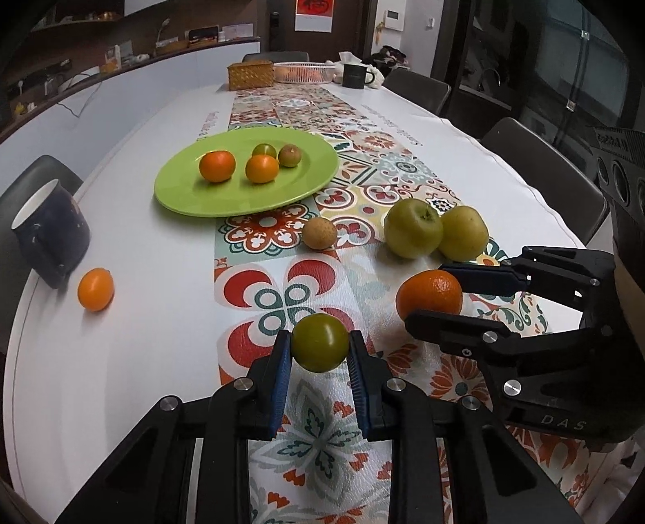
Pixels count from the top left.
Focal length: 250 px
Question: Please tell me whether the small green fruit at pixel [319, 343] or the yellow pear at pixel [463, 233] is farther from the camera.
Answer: The yellow pear

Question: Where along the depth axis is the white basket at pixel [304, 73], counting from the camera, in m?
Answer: About 0.725 metres

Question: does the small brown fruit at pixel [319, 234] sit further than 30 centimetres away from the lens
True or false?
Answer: False

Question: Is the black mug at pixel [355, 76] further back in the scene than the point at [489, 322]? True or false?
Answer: True

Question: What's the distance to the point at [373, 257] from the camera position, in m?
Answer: About 0.204 metres

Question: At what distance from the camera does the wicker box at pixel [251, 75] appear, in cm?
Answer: About 65.7 centimetres

